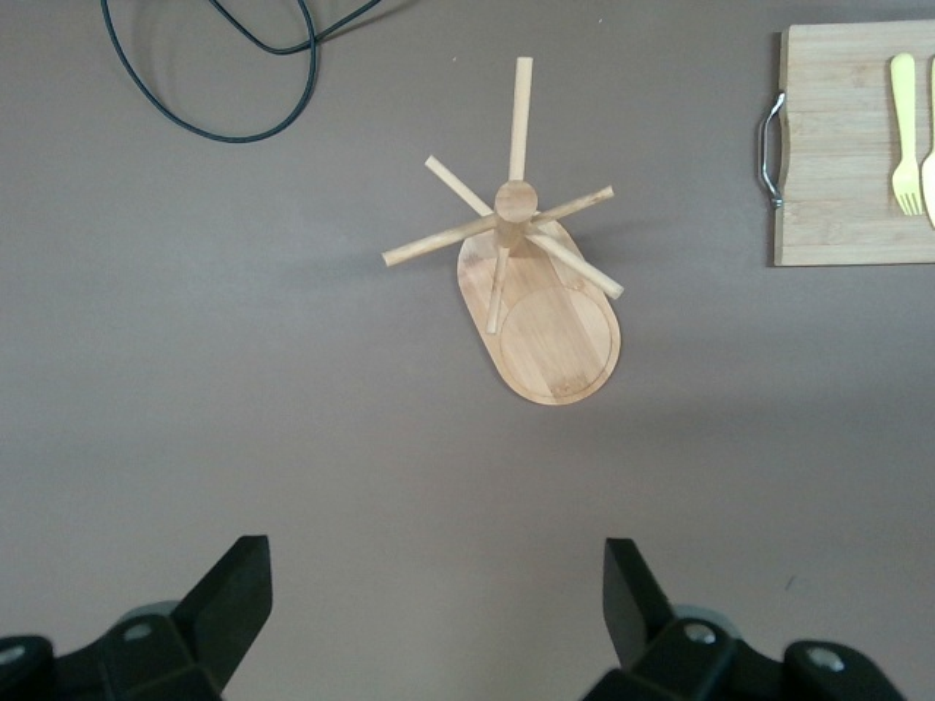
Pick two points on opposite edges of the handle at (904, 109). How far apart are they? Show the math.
Actual span ≈ 10.1 cm
Opposite edges: (901, 53), (908, 158)
Span in the image = √((908 − 901)² + (158 − 53)²) = 105 px
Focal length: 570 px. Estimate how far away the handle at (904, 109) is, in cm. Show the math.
Distance = focal length × actual span ÷ span in the image = 570 × 10.1 ÷ 105 = 54.8 cm
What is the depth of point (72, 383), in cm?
63.1
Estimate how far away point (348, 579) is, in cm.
65.0
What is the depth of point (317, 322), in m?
0.620
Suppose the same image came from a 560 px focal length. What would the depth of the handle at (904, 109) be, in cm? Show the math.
Distance = focal length × actual span ÷ span in the image = 560 × 10.1 ÷ 105 = 53.9 cm
